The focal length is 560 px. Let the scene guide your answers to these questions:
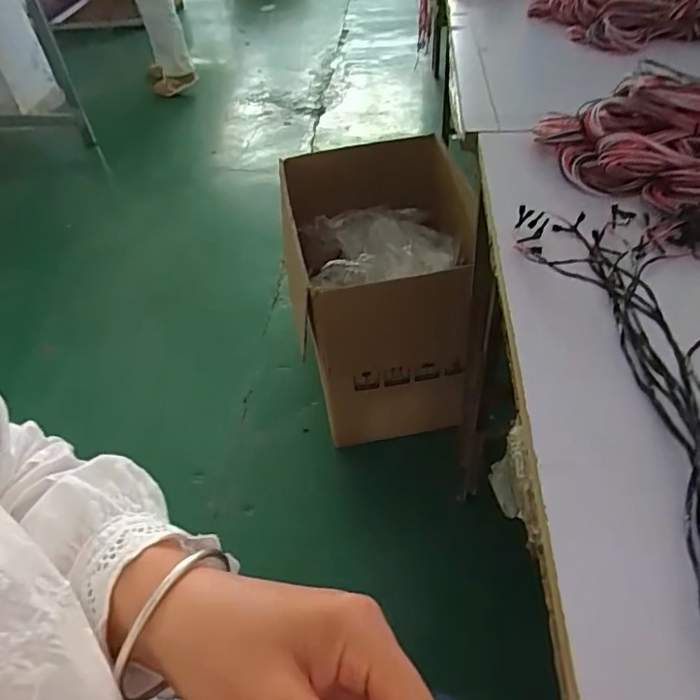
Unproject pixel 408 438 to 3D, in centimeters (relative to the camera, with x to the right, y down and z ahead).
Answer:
(14.0, 21.1, 133.1)

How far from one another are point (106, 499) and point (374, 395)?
92.8 cm

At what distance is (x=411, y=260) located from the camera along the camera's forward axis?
1.231m

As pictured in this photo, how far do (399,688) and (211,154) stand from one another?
2530 millimetres

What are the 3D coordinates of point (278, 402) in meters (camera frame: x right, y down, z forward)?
(-0.188, 0.139, 1.472)

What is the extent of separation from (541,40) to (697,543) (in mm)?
851

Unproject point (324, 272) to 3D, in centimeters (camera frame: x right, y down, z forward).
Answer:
(-5.7, -17.2, 124.4)

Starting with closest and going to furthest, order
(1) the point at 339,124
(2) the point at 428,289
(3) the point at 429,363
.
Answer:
(2) the point at 428,289 < (3) the point at 429,363 < (1) the point at 339,124

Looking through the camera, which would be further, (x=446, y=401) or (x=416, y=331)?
(x=446, y=401)

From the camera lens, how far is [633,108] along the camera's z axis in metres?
0.585

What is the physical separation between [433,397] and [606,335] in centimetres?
80.0

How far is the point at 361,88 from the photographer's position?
100.06 inches

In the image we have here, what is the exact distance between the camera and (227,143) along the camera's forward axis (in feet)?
7.978

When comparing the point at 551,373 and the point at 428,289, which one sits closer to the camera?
the point at 551,373

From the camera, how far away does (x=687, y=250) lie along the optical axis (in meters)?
0.498

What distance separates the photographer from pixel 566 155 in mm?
595

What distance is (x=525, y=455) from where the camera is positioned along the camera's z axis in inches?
15.10

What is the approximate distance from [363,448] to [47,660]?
1.169 metres

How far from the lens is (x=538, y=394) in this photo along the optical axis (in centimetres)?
47.7

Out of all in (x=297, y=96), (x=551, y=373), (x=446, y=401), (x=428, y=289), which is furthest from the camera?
(x=297, y=96)

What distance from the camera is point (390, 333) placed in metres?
0.995

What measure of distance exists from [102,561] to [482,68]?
2.987ft

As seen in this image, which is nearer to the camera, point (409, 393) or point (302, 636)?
point (302, 636)
